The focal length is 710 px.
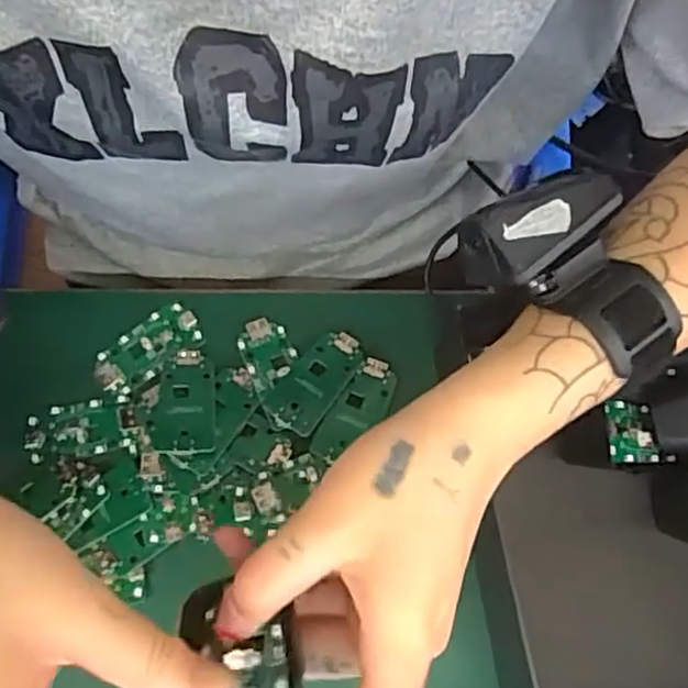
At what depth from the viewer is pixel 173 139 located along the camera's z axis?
28.8 cm

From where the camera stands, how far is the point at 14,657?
0.203 metres

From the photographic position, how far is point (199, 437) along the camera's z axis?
0.381m

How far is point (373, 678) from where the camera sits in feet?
0.743

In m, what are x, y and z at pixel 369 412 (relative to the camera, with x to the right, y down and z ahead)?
(0.015, 0.039, 0.399)

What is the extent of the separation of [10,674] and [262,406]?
21.2 cm

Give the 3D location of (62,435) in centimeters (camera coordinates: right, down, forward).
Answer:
(-15.8, 5.1, 39.8)

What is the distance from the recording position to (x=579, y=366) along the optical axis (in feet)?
0.862

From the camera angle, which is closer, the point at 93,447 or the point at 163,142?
the point at 163,142

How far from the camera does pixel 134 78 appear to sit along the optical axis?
0.822 feet

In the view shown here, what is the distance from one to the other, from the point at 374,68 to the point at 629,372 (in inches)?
5.72

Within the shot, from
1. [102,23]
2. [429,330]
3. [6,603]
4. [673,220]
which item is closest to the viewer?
[6,603]

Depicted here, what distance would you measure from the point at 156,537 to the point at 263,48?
25.3cm

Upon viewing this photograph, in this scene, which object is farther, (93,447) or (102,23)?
(93,447)

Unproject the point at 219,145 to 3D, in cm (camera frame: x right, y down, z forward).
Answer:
(-5.1, -8.0, 28.7)

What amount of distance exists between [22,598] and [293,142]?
187mm

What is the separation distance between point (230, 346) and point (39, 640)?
21.9 cm

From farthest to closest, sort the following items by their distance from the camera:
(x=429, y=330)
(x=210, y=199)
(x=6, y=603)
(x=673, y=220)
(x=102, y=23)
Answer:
(x=429, y=330), (x=210, y=199), (x=673, y=220), (x=102, y=23), (x=6, y=603)

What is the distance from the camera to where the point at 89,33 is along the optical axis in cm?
23.2

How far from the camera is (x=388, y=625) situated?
0.754 feet

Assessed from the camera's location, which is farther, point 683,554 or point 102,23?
point 683,554

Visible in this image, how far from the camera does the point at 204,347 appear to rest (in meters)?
0.409

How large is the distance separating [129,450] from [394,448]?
0.201 meters
